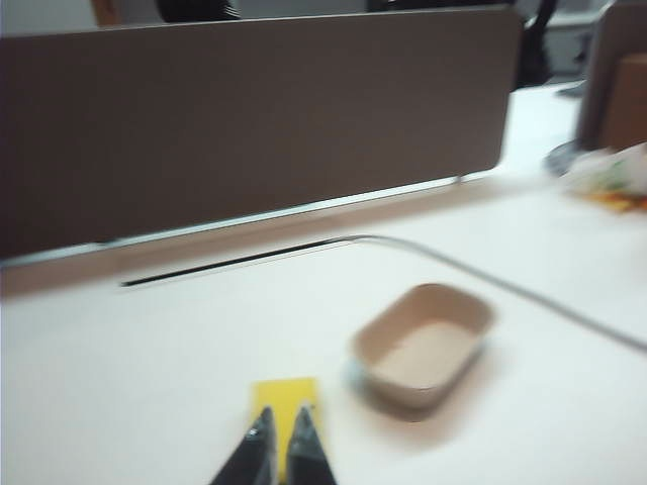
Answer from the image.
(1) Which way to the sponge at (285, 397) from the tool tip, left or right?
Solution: left
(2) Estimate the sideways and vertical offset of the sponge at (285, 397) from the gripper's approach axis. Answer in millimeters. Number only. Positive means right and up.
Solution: (-40, -277)
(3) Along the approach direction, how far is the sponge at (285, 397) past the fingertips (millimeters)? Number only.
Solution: 261
